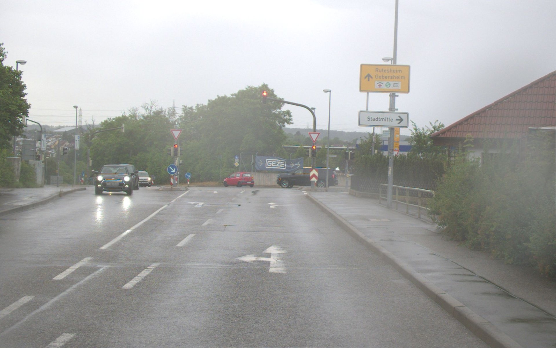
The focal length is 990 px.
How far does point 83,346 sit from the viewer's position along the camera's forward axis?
26.0ft

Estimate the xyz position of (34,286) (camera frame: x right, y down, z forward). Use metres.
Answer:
(-2.84, 1.36, 11.67)

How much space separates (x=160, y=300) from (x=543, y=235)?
5.04 m

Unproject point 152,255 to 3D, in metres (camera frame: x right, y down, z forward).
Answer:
(-1.94, 1.32, 15.53)

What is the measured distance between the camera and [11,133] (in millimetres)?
36496

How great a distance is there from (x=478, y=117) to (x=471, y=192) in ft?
68.5

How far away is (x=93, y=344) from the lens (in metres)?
8.02

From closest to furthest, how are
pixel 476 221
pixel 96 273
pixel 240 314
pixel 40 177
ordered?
pixel 240 314, pixel 96 273, pixel 476 221, pixel 40 177

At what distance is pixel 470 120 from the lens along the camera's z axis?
38375mm

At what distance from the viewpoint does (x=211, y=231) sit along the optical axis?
20.9 m

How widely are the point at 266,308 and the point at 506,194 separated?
628 centimetres

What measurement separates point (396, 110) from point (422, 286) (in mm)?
20118

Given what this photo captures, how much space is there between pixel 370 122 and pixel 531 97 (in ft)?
30.7

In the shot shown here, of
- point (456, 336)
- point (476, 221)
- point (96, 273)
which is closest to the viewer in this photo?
point (456, 336)

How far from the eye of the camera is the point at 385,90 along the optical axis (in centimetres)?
3162

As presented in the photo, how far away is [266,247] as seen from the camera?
17167 millimetres

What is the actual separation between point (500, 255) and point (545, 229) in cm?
227

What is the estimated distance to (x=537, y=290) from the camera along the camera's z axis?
11106 mm

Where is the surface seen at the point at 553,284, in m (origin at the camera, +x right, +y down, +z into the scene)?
(3.23, 1.32, 11.54)

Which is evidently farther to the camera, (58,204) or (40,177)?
(40,177)

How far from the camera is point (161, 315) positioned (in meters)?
9.42

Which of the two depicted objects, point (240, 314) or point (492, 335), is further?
point (240, 314)

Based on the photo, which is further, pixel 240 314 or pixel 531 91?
pixel 531 91
